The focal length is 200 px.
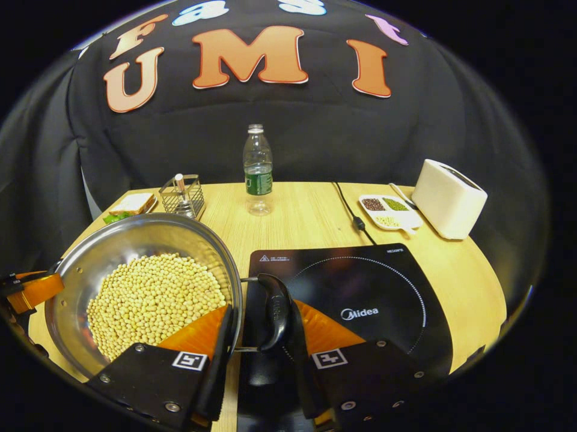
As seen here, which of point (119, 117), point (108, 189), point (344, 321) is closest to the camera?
point (344, 321)

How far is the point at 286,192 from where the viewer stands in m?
0.557

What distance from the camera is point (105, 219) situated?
38.8 centimetres

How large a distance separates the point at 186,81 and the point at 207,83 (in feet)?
0.236

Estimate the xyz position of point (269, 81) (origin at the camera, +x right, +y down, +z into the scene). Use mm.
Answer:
(-32, -445, 430)

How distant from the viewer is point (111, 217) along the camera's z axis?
39.3 centimetres

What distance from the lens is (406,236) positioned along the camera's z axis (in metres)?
0.391

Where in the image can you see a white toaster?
[447, 198]

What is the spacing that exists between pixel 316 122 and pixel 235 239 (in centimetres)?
46.1

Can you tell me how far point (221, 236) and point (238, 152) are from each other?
1.113 ft

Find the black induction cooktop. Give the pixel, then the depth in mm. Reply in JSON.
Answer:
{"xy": [369, 288], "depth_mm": 230}

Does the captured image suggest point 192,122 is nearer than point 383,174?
Yes

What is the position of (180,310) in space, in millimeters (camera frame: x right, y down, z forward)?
(-116, 121, 165)

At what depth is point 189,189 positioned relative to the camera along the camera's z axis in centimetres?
36.6

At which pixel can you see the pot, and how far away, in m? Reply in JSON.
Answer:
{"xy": [135, 245], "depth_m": 0.218}

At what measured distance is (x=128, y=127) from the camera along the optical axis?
1.423 ft

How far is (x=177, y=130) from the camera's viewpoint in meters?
0.485

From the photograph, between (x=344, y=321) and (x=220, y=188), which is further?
(x=220, y=188)

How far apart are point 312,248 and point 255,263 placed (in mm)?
126

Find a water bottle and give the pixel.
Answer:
(259,171)

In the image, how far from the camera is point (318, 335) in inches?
3.57
